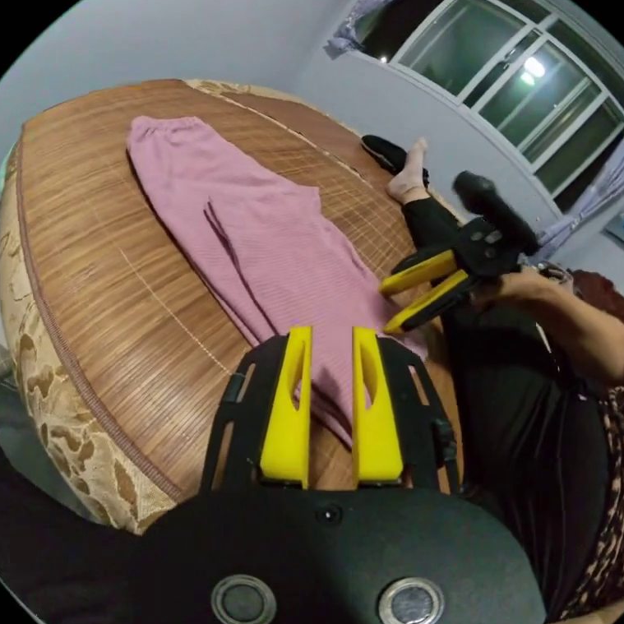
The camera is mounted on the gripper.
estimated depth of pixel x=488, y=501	202 mm
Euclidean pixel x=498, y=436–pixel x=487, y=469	55 mm
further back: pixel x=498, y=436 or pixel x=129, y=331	pixel x=498, y=436
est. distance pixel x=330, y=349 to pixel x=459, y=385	296 mm
